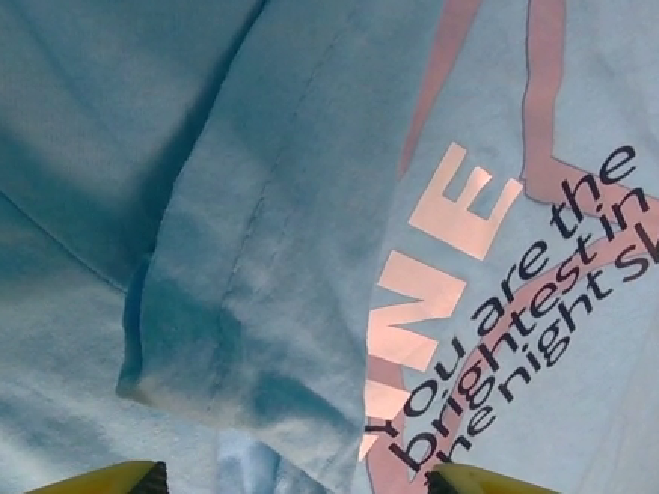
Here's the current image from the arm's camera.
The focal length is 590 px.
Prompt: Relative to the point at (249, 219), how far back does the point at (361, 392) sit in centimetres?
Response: 2.5 cm

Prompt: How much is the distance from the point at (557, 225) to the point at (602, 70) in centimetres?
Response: 4.6 cm

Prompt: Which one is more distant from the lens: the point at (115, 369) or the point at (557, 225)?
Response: The point at (557, 225)

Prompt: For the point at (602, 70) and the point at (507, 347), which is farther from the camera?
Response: The point at (507, 347)

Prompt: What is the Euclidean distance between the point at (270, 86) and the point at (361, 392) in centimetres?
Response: 7.7 cm

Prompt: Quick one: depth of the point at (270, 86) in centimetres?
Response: 11.6 cm

